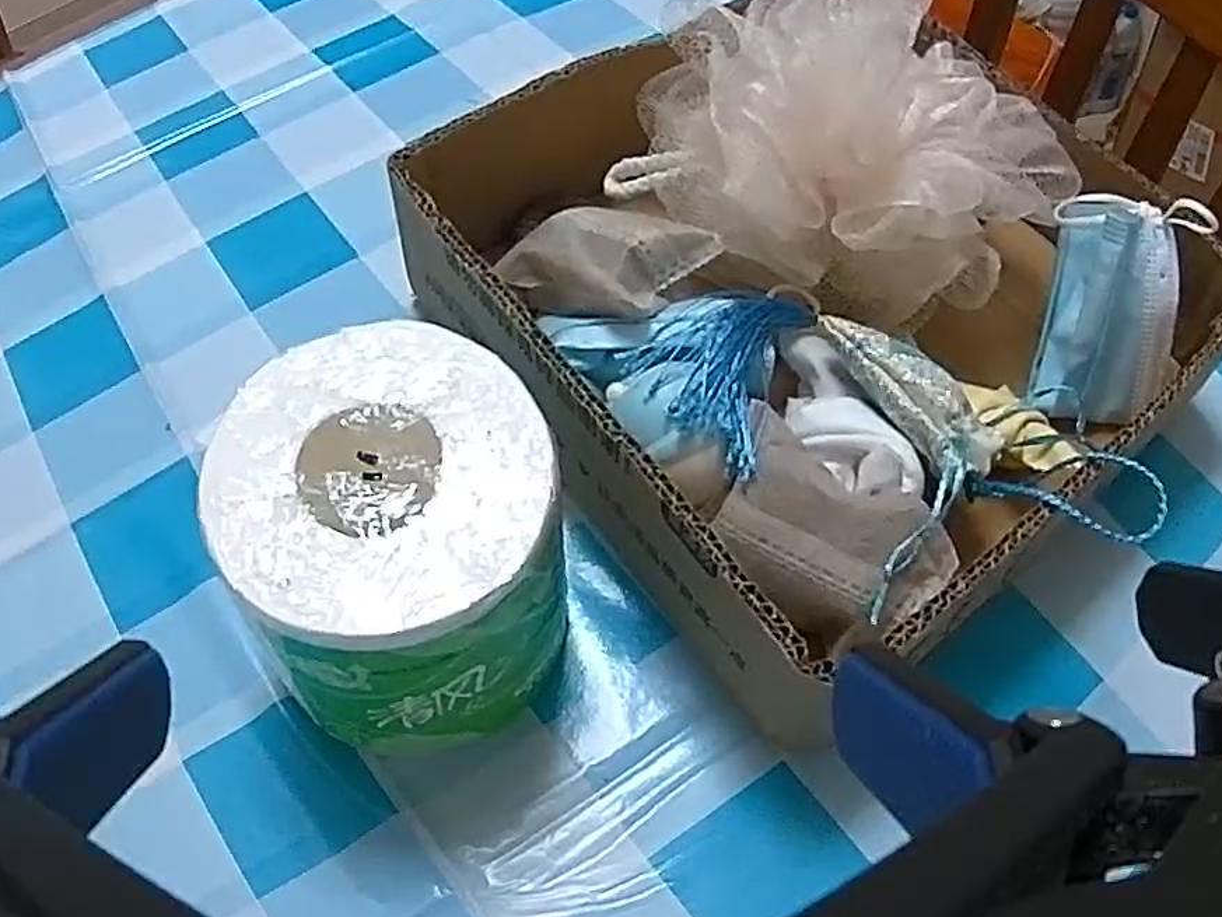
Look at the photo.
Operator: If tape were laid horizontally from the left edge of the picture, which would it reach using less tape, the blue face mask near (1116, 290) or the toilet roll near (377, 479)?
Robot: the toilet roll
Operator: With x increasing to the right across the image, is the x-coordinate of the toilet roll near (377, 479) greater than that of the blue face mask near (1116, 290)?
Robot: no
